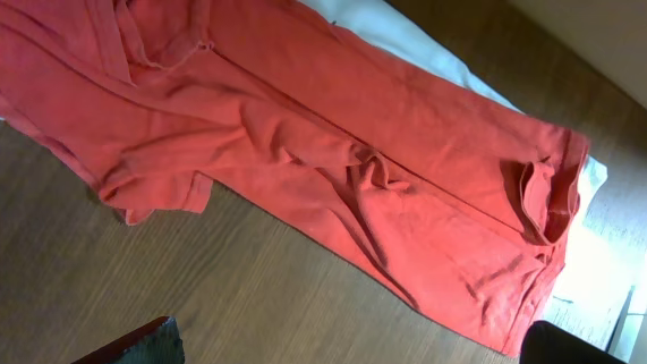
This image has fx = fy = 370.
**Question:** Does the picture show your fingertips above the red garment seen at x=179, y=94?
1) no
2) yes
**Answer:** 1

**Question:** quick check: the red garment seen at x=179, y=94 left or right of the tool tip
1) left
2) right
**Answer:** 1

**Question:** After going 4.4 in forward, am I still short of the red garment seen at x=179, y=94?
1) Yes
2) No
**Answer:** 1

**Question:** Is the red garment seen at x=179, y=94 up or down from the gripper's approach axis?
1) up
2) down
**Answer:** 1

